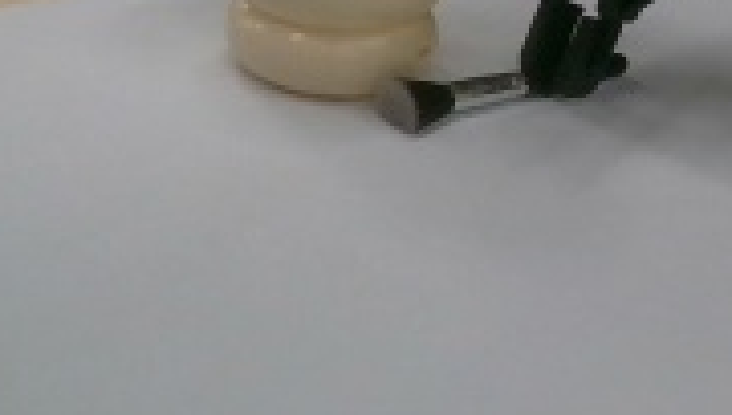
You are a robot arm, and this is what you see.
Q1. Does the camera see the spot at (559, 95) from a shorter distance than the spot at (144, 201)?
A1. No.

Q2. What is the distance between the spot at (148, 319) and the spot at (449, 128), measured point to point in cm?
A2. 17.9

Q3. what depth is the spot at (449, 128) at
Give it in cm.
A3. 39.3

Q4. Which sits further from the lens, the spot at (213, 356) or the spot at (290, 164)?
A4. spot at (290, 164)

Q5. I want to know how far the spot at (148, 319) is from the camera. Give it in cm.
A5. 26.2

